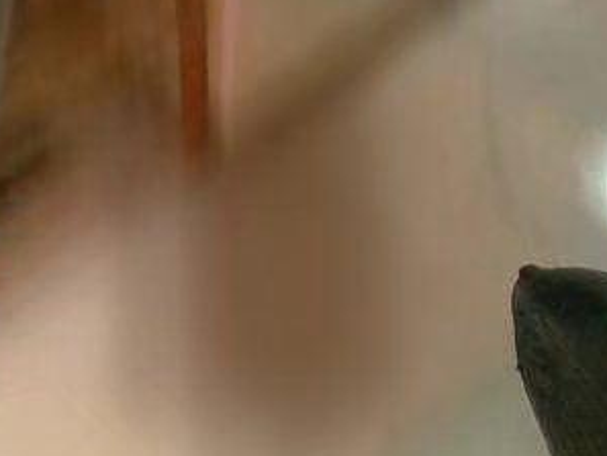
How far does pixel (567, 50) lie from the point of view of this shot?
approx. 96.3 cm
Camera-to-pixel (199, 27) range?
approx. 76.5 cm
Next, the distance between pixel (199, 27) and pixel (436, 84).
approx. 28.8 cm
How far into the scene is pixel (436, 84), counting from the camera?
approx. 92.6 cm
